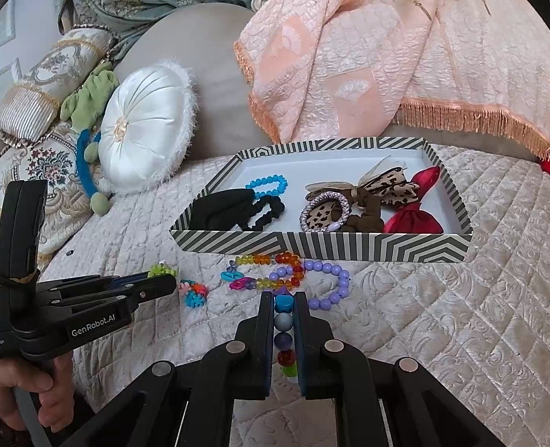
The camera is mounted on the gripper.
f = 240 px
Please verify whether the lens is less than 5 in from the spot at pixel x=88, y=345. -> No.
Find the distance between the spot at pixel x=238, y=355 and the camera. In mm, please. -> It's about 69 mm away.
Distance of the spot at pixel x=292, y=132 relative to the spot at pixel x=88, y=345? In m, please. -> ~0.517 m
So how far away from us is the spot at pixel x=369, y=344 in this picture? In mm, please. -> Its depth is about 148 mm.
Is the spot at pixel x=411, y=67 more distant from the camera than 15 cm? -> Yes.
